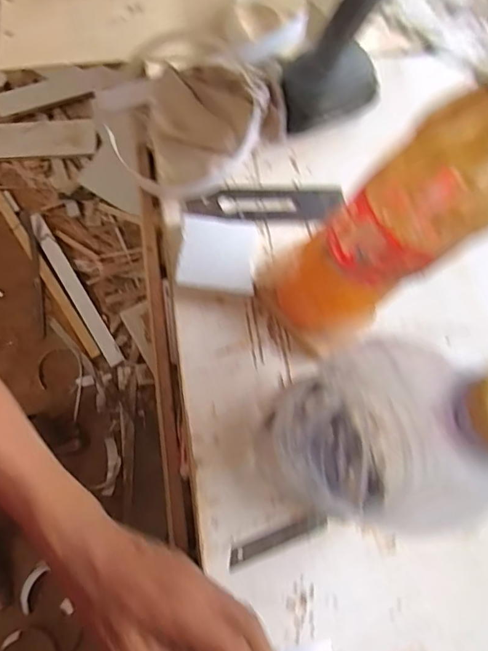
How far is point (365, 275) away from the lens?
384mm

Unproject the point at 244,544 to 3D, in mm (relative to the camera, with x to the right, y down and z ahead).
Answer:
(-6, 195, 446)

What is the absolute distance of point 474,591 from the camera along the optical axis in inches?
19.60

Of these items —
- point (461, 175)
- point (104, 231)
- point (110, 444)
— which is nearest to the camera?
point (461, 175)

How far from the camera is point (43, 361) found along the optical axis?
1.199m

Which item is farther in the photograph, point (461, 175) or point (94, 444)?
point (94, 444)

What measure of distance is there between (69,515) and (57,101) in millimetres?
1433

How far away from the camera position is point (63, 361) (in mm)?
1207

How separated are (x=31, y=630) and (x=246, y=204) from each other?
104.0cm

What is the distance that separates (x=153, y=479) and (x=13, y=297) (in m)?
0.605

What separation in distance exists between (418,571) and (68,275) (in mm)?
1056

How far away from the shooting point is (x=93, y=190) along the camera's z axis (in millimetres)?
1378

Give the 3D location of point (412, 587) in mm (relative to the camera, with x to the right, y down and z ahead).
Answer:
(139, 231, 474)

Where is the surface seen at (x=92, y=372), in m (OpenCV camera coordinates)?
(-0.406, 0.121, 1.212)

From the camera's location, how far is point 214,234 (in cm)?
52.1

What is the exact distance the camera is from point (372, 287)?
403 mm

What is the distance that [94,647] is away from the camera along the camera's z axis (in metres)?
1.021

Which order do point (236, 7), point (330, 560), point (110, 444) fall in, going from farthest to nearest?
1. point (110, 444)
2. point (236, 7)
3. point (330, 560)

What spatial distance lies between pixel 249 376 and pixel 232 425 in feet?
0.171

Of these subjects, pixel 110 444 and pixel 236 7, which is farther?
pixel 110 444

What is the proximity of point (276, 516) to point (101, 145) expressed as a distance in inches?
46.97

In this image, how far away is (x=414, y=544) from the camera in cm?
48.8

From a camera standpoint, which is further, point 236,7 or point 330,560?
point 236,7
